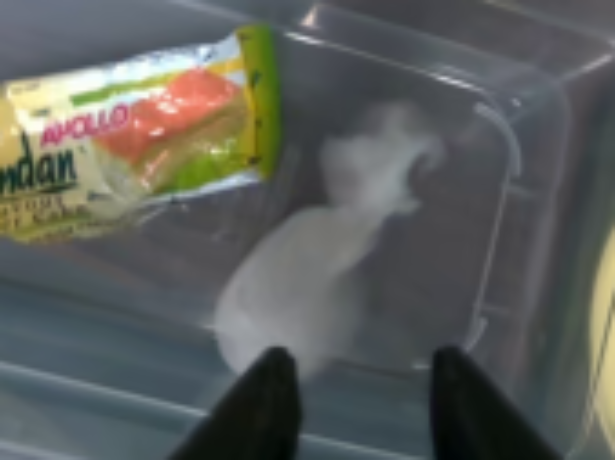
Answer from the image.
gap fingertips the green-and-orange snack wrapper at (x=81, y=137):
13.9 centimeters
